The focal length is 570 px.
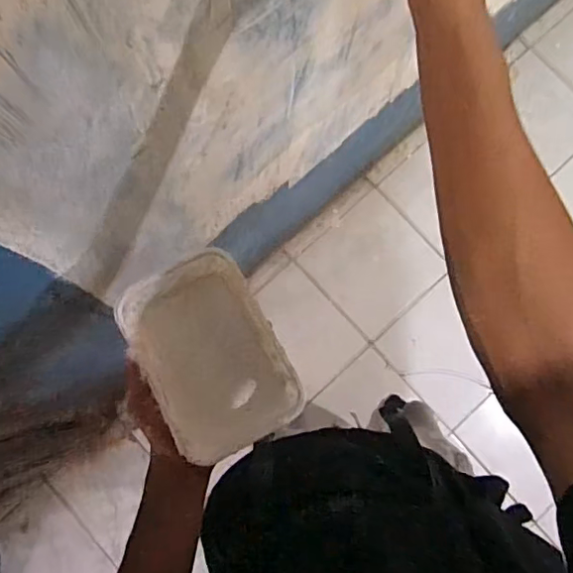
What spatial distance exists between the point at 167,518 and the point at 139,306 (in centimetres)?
19.4

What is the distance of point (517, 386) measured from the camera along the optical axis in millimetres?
340

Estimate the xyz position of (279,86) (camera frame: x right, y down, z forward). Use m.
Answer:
(-0.008, -0.223, 0.633)

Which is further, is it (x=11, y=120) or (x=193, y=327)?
(x=193, y=327)

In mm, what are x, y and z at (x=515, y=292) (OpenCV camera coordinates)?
(133, 4, 328)

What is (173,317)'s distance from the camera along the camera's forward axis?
1.784 feet

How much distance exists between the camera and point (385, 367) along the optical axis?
151.5cm

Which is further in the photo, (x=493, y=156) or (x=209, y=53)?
(x=209, y=53)

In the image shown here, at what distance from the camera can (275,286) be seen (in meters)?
1.476

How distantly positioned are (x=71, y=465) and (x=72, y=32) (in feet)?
4.446

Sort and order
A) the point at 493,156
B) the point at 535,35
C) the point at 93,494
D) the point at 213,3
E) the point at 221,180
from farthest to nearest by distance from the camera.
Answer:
the point at 535,35 > the point at 93,494 > the point at 221,180 > the point at 213,3 > the point at 493,156

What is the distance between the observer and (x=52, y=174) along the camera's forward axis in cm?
43.0

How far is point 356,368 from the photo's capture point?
152.0 cm

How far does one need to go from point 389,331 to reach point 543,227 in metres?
1.207

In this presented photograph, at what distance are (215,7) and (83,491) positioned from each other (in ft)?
4.518

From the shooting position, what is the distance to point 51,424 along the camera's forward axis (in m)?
1.133

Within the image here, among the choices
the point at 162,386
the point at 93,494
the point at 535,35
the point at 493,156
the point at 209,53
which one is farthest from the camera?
the point at 535,35

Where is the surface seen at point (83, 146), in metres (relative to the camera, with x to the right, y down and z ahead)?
(-0.153, -0.106, 0.428)

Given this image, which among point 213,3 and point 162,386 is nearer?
point 213,3

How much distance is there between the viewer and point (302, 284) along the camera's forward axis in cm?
149.8

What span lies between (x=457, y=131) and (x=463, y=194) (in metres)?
0.037

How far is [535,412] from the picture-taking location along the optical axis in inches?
13.16

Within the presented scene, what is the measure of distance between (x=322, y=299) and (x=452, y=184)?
117.5 cm
